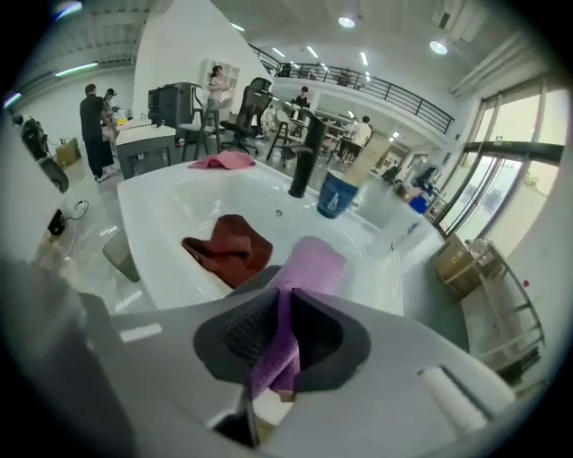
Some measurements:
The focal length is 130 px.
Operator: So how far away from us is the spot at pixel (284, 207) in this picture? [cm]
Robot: Roughly 30.2 cm from the viewpoint.
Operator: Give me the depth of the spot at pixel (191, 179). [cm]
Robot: The spot at pixel (191, 179) sits about 27.9 cm away.
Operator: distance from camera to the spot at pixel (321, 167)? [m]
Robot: About 2.506 m.
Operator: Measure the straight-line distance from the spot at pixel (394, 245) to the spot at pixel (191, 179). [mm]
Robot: Around 468 mm, point to point.
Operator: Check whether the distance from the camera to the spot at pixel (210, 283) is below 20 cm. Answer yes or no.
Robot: yes
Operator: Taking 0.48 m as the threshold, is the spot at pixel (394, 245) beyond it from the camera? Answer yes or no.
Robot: no
